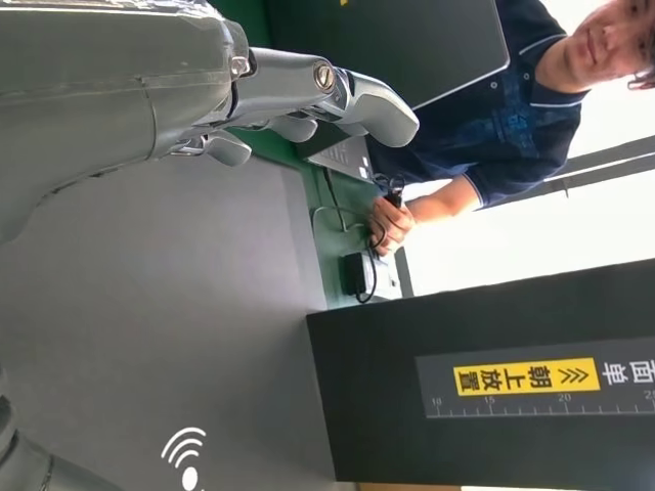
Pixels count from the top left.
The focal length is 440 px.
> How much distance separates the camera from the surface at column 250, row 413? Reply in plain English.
The surface at column 250, row 413 has a depth from the camera of 30.6cm.
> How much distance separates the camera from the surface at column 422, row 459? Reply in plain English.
The surface at column 422, row 459 has a depth from the camera of 36.0cm.
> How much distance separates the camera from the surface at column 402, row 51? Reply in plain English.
The surface at column 402, row 51 has a depth from the camera of 44.8cm.
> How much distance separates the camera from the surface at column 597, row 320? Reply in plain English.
The surface at column 597, row 320 has a depth from the camera of 31.0cm.
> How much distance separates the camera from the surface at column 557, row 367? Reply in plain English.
The surface at column 557, row 367 has a depth from the camera of 31.9cm.
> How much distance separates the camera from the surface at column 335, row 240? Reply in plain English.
The surface at column 335, row 240 has a depth from the camera of 57.3cm.
